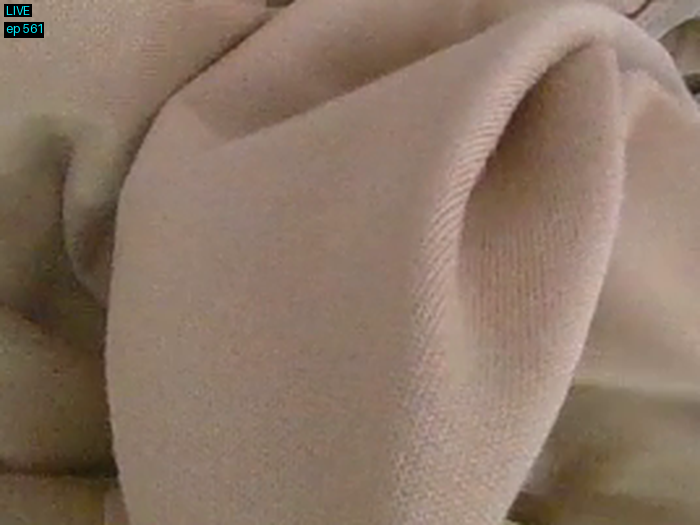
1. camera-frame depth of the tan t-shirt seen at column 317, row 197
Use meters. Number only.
0.090
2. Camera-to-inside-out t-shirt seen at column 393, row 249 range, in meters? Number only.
0.081
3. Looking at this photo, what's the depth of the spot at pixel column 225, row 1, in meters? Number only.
0.143
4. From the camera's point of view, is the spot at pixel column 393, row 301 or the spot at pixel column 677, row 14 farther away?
spot at pixel column 677, row 14
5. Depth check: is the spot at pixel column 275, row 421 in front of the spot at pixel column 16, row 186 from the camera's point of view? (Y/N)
Y.
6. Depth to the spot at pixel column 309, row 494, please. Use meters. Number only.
0.074
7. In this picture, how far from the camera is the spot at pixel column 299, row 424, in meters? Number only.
0.078
